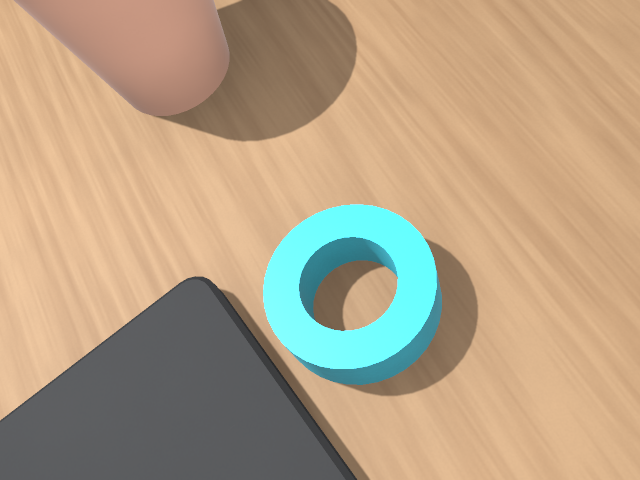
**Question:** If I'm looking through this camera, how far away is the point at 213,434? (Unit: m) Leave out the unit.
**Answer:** 0.221

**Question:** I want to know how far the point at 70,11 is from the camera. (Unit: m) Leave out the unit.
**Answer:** 0.230

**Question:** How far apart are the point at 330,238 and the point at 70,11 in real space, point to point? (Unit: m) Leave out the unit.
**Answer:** 0.112

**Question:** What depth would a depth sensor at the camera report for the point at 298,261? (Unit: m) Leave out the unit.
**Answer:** 0.232

